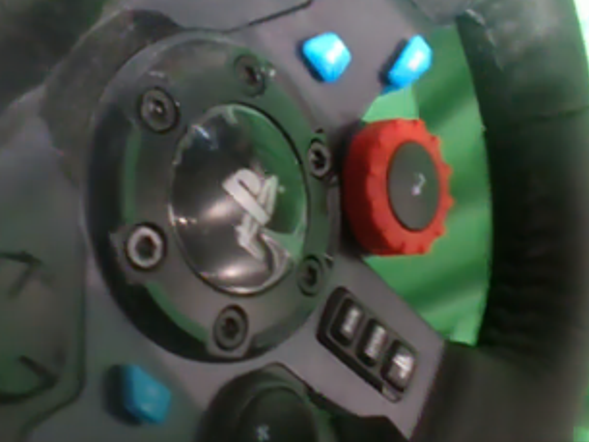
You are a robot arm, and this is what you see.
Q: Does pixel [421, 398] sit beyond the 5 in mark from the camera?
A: yes
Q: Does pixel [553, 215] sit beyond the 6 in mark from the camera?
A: yes
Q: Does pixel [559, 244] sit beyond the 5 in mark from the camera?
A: yes
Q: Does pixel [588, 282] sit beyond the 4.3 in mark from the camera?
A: yes
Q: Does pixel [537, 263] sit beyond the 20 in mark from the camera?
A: no
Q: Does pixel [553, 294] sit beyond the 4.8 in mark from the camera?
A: yes
